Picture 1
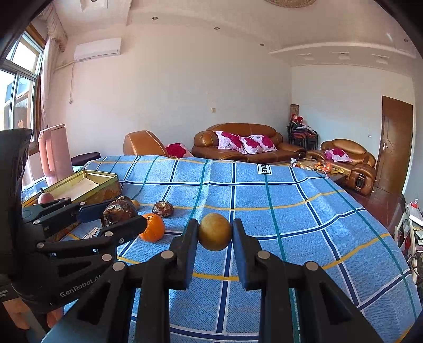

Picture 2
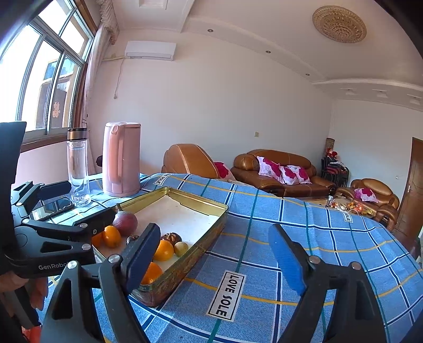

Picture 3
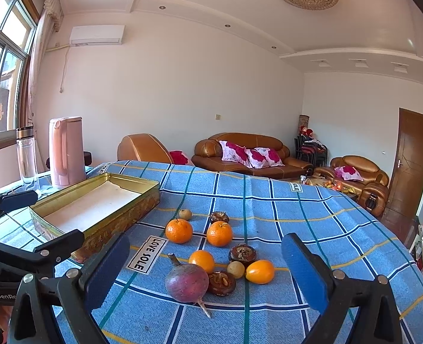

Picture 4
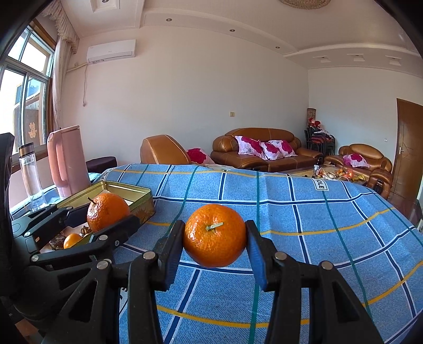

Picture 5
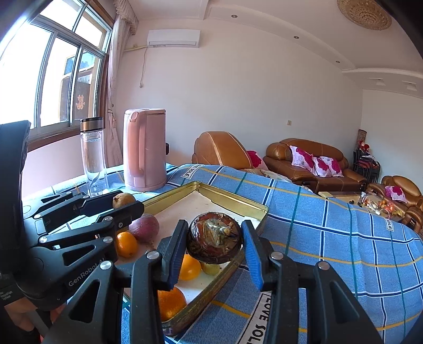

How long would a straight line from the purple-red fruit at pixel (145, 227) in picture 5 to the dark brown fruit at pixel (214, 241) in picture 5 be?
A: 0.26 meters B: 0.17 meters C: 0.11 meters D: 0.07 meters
B: 0.17 meters

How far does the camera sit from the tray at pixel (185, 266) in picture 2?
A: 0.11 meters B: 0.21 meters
B: 0.21 meters

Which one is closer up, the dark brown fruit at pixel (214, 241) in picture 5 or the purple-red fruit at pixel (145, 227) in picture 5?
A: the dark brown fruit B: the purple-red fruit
A: the dark brown fruit

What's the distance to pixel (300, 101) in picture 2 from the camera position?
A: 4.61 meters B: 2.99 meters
B: 2.99 meters

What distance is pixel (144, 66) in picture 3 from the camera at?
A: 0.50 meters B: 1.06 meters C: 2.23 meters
C: 2.23 meters

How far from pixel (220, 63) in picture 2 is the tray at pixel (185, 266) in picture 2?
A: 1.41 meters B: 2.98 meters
B: 2.98 meters

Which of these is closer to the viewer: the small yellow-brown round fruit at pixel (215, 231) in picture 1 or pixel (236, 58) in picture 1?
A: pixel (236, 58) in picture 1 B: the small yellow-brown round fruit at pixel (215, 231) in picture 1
B: the small yellow-brown round fruit at pixel (215, 231) in picture 1

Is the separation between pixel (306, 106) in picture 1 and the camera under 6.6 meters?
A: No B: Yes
B: Yes

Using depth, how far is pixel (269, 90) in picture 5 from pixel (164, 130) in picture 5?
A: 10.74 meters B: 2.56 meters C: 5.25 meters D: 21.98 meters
B: 2.56 meters

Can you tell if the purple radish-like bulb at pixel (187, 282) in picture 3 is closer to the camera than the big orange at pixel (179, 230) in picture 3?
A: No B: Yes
B: Yes

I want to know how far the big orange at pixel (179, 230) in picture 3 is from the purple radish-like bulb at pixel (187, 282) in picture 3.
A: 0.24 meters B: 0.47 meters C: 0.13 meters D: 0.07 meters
C: 0.13 meters

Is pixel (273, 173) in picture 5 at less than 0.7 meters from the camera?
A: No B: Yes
A: No

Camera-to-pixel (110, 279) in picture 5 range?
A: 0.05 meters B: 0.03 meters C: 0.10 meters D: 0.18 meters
A: 0.05 meters

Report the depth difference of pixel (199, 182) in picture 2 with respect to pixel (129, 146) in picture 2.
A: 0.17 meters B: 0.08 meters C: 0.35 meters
B: 0.08 meters

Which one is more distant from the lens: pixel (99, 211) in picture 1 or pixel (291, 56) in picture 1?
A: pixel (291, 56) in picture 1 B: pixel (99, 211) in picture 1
A: pixel (291, 56) in picture 1

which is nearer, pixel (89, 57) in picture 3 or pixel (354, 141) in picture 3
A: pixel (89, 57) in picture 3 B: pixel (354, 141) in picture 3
A: pixel (89, 57) in picture 3

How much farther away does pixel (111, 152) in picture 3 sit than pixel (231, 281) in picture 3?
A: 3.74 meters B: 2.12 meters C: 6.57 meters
B: 2.12 meters

